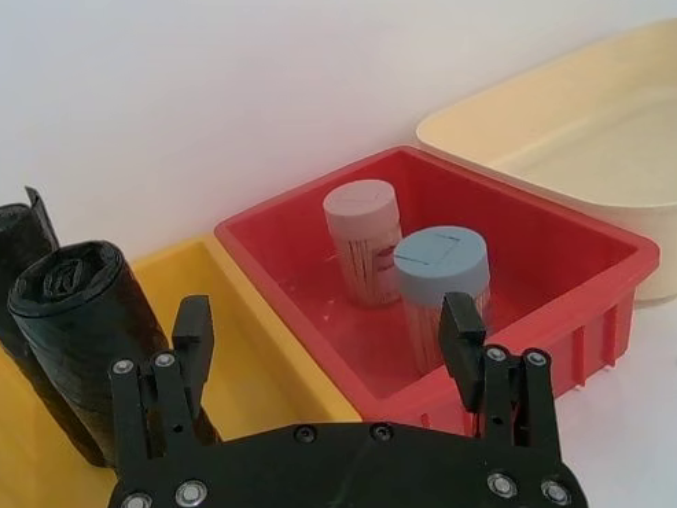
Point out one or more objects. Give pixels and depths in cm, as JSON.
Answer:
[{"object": "garbage bag", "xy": [91, 328], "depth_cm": 19.0}]

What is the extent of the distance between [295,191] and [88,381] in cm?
28.2

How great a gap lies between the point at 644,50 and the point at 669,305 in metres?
0.369

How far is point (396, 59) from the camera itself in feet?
1.623

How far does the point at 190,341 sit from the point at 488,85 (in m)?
0.483

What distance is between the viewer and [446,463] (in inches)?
4.46

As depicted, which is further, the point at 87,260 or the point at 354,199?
the point at 354,199

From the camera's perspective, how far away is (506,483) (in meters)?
0.110

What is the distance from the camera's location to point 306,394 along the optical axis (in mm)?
272

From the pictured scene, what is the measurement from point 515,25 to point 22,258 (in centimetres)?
49.2

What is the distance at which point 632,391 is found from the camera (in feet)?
1.001

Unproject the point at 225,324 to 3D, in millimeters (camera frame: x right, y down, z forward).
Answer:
(-88, 55, 418)

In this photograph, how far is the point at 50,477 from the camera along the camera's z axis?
33.8cm

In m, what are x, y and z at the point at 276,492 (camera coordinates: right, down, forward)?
(-0.012, 0.047, 0.106)

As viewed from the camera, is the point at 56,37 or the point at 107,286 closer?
the point at 107,286

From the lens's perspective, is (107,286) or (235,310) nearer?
(107,286)

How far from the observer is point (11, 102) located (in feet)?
1.183

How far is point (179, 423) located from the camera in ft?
0.440
